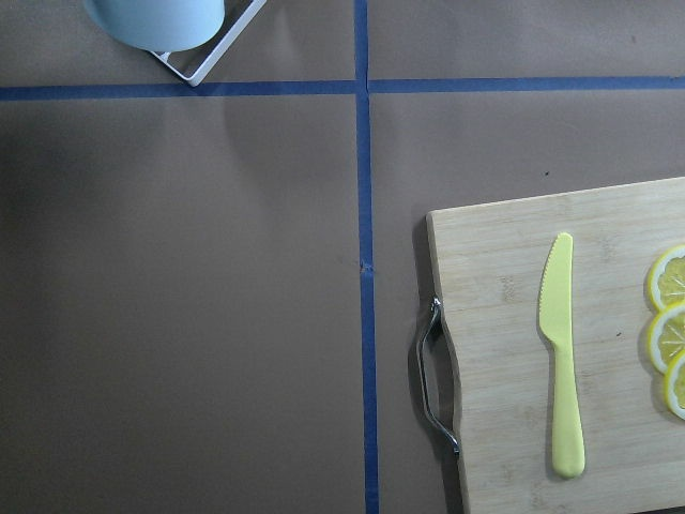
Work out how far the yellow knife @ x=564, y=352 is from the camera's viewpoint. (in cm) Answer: 35.5 cm
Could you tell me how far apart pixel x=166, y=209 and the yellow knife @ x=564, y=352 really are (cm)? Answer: 30.4 cm
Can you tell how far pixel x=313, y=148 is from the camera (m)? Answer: 0.365 m
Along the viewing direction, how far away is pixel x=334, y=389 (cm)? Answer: 36.6 cm
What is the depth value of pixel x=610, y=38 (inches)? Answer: 14.6 in
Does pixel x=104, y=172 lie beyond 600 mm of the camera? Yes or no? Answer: no
